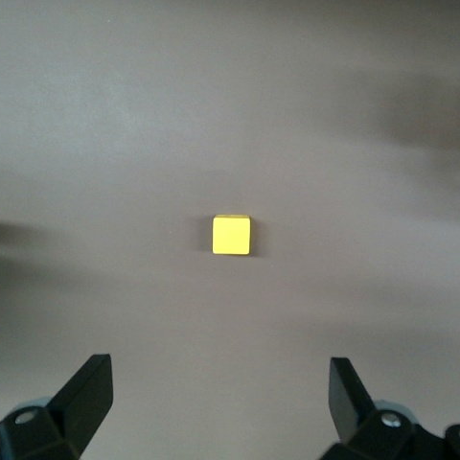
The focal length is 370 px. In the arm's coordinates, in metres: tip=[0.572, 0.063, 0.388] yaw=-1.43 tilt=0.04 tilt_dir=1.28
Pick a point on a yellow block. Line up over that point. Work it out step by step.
Yellow block: pixel (230, 235)
Spot straight below the gripper: (247, 251)
Gap right in the picture ≈ -0.023 m
Gap up in the picture ≈ 0.021 m
Picture right, in the arm's axes = (cos(yaw), sin(yaw)) = (cos(-1.43), sin(-1.43)) = (0.140, -0.990)
Picture up, in the arm's axes = (-sin(yaw), cos(yaw)) = (0.990, 0.140)
Move = gap right × picture right + gap up × picture up = -0.023 × (0.140, -0.990) + 0.021 × (0.990, 0.140) = (0.018, 0.026) m
Target = tip + move = (0.572, 0.063) + (0.018, 0.026) = (0.590, 0.089) m
Length of the move = √(0.018² + 0.026²) = 0.032 m
Lined up to begin with (within 0.02 m)? 0.032 ≥ 0.02, so no
